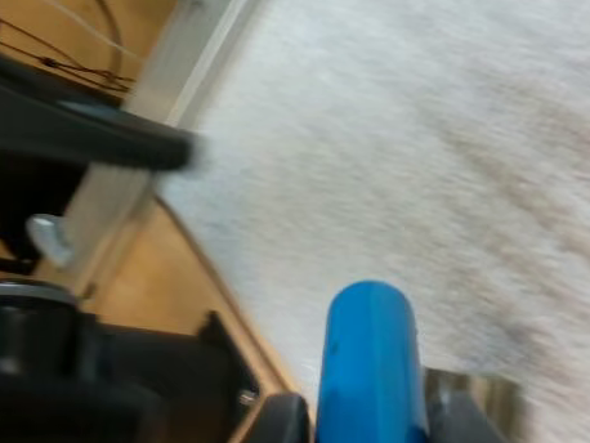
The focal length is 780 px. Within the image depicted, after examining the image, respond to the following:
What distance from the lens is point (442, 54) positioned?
0.400 meters

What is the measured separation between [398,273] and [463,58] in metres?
0.112

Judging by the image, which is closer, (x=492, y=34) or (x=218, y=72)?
(x=492, y=34)

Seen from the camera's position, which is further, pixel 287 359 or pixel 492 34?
pixel 287 359

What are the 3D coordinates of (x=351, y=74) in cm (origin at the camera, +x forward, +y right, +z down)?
(45.1, 3.2, -8.5)

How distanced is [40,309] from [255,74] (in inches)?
9.23

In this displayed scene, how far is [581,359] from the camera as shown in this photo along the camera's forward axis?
302 mm

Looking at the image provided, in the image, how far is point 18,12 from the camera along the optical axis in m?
1.598

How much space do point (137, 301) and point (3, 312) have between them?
0.227 meters

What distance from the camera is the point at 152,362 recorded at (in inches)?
16.54

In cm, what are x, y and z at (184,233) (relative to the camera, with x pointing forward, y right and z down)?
(54.7, -7.6, 0.8)

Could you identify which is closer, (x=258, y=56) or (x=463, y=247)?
(x=463, y=247)

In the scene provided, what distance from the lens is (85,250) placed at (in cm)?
62.3

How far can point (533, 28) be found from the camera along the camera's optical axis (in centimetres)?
36.0

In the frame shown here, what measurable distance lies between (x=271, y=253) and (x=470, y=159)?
147 mm

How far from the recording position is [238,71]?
0.544 metres

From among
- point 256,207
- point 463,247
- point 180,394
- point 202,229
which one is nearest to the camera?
point 463,247

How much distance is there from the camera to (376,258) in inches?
15.73

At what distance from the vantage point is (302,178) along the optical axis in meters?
0.462

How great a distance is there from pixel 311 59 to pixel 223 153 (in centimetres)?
9.4

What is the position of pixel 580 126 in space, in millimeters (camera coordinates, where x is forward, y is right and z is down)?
(328, 121, -40)

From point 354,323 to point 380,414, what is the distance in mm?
28

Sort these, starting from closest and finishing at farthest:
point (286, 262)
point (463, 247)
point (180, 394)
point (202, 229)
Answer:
point (463, 247) < point (180, 394) < point (286, 262) < point (202, 229)
